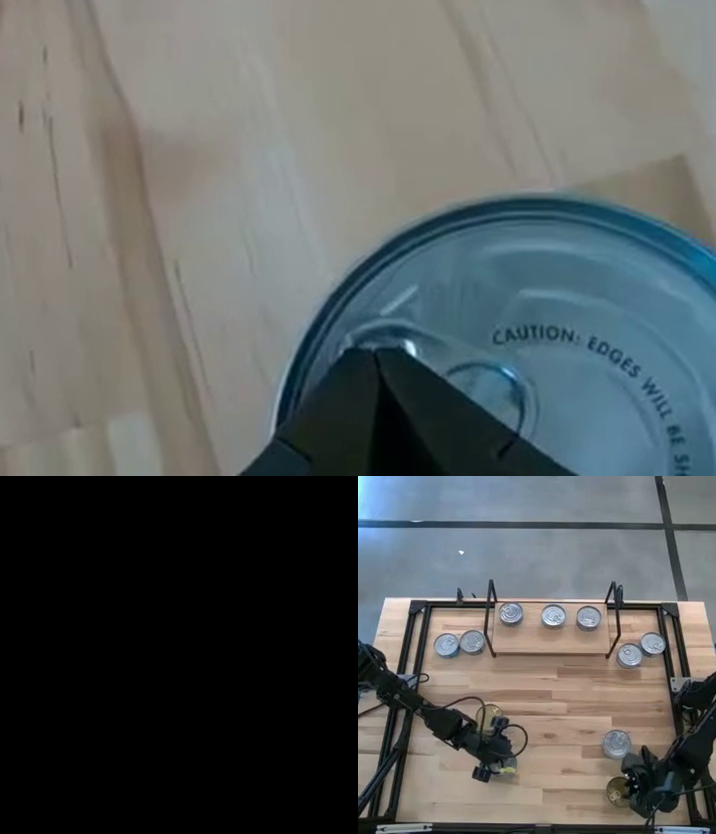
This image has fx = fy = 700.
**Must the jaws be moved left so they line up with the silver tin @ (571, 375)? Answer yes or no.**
no

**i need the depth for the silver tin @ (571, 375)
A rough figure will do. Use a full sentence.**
The distance between the lens and the silver tin @ (571, 375) is 117 millimetres.

